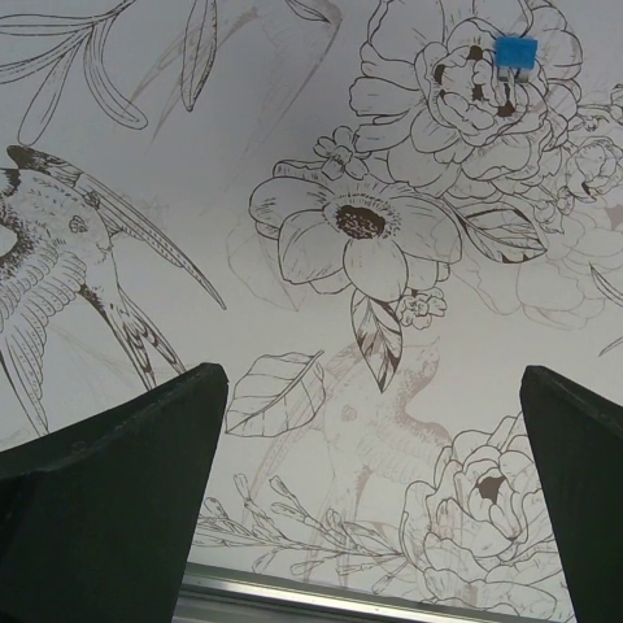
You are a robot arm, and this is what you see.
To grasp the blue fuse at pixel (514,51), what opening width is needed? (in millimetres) Looks like 18 mm.
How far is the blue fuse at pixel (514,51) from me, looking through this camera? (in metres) I'd say 0.231 m.
